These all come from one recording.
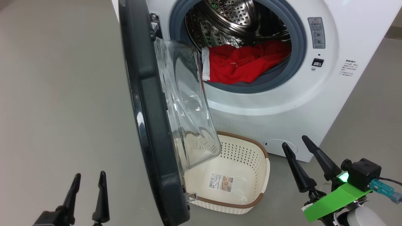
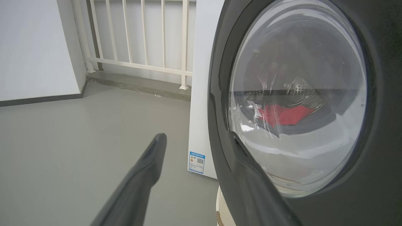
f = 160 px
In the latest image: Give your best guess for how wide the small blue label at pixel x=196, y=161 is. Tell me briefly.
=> Around 2.5 inches across.
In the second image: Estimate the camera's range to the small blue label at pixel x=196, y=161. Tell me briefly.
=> About 23.8 inches from the camera.
